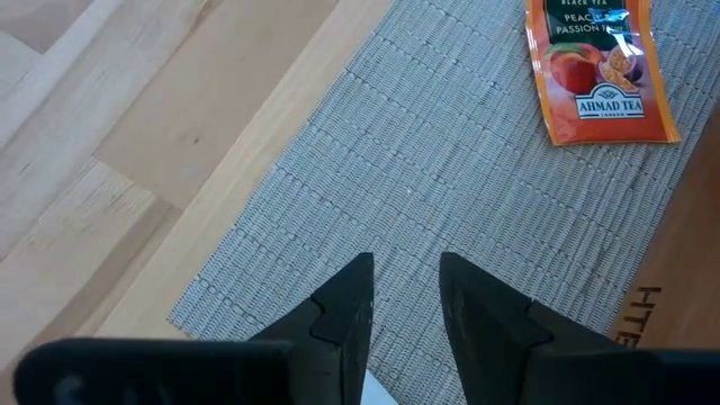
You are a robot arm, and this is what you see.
left/right distance from the fingertips to the peach tea sachet seen at (595,73)
No need to be exact. Answer: From here, 10 cm right.
If the end effector travels 4.9 cm straight along where it's pointed, does it stop short of the peach tea sachet seen at (595,73)? Yes or no? Answer: Yes
Tell me whether the peach tea sachet seen at (595,73) is above or below the gripper axis in the wrist view, and how far. No need to be exact. Answer: Approximately 6 cm up.
